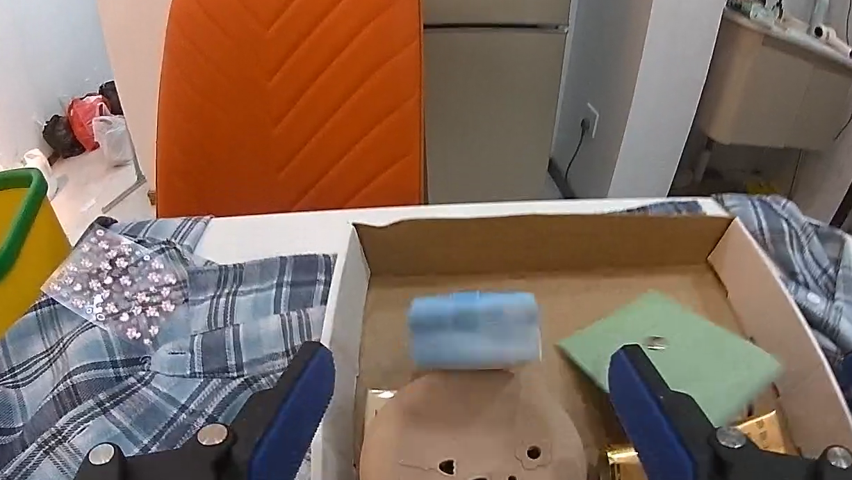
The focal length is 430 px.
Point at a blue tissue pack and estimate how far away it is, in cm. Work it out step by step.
Position in the image: (463, 330)
Edges: (408, 330), (539, 330)
Size in the image = 539 - 408 = 131 px
Actual size ~ 4.4 cm
Depth = focal length * actual size / size in the image = 430 * 4.4 / 131 = 14.4 cm
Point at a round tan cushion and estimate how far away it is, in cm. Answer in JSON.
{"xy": [471, 468], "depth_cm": 13.1}
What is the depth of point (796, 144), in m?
1.22
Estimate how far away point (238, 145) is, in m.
0.46
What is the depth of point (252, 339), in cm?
20.4
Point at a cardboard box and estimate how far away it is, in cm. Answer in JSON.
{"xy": [583, 267], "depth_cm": 25.0}
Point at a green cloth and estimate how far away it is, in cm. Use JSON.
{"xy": [722, 371], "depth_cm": 15.0}
